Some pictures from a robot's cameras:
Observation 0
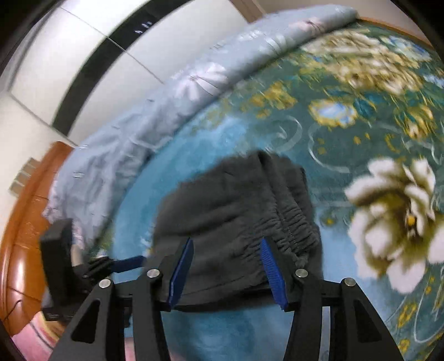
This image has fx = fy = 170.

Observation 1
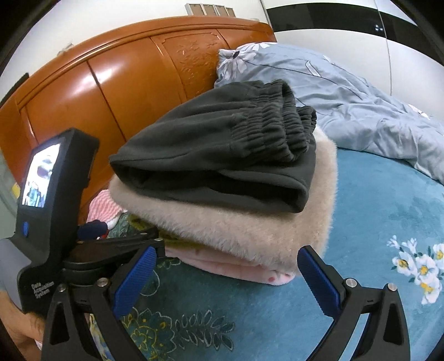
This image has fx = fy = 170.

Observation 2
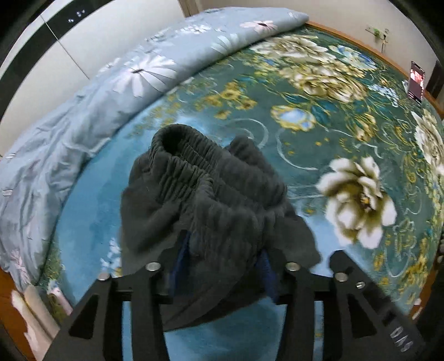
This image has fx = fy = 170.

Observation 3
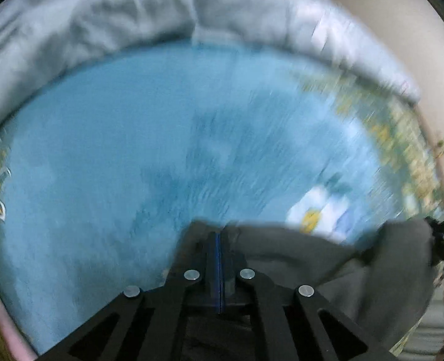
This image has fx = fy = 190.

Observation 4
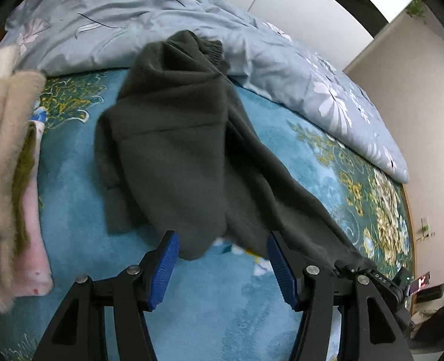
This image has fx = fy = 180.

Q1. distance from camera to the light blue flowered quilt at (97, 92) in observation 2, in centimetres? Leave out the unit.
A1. 40

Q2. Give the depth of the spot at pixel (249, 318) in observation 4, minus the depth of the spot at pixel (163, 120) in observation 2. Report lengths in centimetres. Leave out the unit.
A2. -19

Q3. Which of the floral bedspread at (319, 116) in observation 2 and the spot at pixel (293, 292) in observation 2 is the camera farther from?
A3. floral bedspread at (319, 116) in observation 2

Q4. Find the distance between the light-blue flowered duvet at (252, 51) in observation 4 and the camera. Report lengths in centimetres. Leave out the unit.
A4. 35

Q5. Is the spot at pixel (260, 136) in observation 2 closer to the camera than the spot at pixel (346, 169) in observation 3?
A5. no

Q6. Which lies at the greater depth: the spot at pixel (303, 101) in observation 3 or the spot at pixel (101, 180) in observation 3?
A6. spot at pixel (303, 101) in observation 3

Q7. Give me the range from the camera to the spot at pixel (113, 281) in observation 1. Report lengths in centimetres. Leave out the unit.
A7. 6

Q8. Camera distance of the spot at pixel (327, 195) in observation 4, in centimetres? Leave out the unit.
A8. 36

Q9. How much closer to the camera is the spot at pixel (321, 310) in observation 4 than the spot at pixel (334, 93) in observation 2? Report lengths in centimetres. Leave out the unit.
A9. 28

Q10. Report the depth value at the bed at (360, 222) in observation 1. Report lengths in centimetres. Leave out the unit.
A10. 25

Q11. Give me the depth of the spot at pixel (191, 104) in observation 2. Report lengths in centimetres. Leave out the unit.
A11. 40

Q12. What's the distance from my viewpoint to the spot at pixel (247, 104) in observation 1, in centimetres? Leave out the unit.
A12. 16

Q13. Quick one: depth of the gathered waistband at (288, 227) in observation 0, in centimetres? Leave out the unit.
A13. 15

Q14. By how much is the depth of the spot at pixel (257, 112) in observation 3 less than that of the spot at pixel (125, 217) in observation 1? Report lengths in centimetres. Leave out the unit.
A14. 18

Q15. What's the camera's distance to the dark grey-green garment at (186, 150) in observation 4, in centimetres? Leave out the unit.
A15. 19

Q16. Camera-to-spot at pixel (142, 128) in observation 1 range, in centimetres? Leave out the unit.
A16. 53

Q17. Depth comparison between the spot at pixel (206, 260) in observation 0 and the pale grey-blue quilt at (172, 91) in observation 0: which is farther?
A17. pale grey-blue quilt at (172, 91) in observation 0

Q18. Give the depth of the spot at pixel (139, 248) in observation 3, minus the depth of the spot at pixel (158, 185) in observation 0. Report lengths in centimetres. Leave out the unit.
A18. -29

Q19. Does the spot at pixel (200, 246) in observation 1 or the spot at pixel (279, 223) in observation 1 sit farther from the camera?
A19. spot at pixel (200, 246) in observation 1

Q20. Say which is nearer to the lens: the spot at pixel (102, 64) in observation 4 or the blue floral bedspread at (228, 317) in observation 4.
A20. blue floral bedspread at (228, 317) in observation 4

